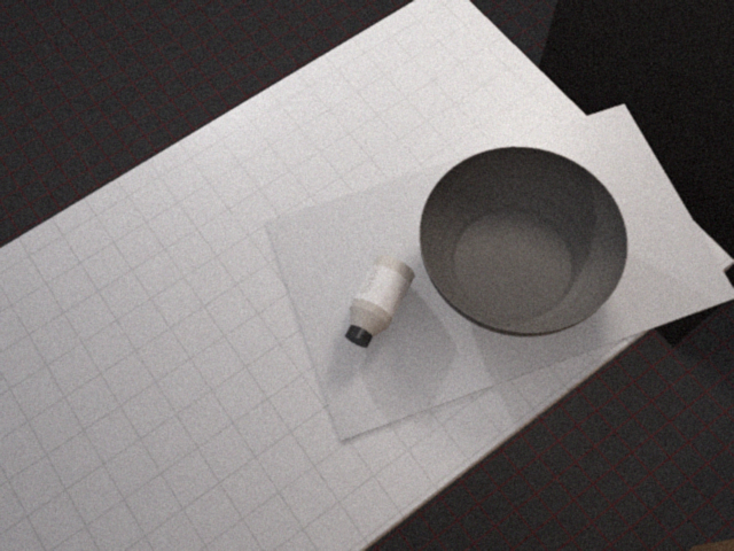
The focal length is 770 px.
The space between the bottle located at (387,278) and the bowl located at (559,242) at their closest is 20mm.
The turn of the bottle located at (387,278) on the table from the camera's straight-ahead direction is 30 degrees.
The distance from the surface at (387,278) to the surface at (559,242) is 227mm.
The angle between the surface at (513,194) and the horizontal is 45 degrees.
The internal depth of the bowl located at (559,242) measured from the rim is 78mm.
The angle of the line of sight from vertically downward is 23 degrees.
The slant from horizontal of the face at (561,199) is 51 degrees.
